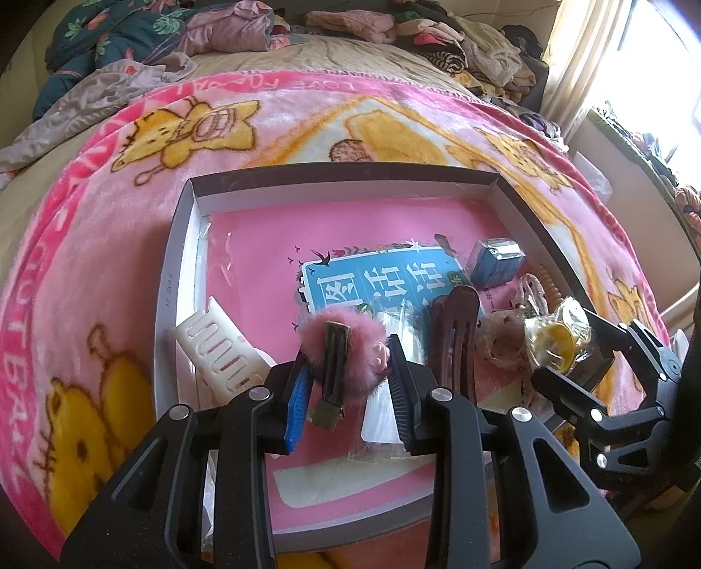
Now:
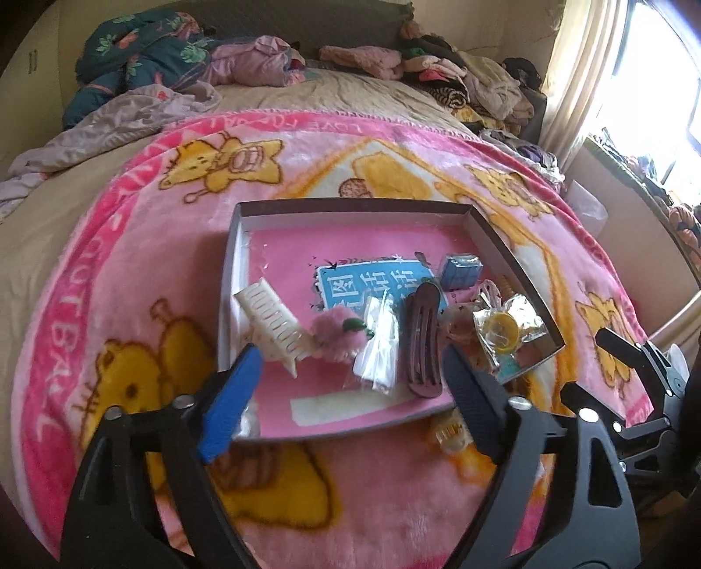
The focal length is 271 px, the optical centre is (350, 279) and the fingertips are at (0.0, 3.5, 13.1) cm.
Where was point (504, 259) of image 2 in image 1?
[542, 243]
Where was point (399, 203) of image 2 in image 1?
[410, 168]
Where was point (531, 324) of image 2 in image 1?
[585, 338]
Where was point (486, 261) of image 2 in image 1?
[521, 247]
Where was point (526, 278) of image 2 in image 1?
[571, 270]
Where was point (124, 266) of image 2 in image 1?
[64, 277]
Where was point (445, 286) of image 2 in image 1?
[479, 284]
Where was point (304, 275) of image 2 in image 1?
[283, 278]
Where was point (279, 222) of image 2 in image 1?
[248, 200]
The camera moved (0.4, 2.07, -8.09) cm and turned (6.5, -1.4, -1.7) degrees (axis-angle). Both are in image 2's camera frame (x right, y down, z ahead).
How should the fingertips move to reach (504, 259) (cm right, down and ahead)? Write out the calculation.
In image 1: (542, 243)
Lens distortion: too large to triangulate
Depth by eye ≈ 29.0 cm
Right of the camera ≈ 18.8 cm
Down from the camera ≈ -2.5 cm
Offset = (right, down, depth) − fingertips = (18.8, -2.5, 29.0) − (0.0, 3.5, 13.1) = (18.8, -6.0, 15.9) cm
Would the fingertips close on that exact spot? no
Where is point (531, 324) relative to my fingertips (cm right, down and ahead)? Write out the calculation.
In image 1: (585, 338)
Lens distortion: too large to triangulate
Depth by eye ≈ 20.7 cm
Right of the camera ≈ 16.7 cm
Down from the camera ≈ 4.2 cm
Offset = (right, down, depth) − fingertips = (16.7, 4.2, 20.7) − (0.0, 3.5, 13.1) = (16.7, 0.7, 7.6) cm
Would the fingertips close on that exact spot? no
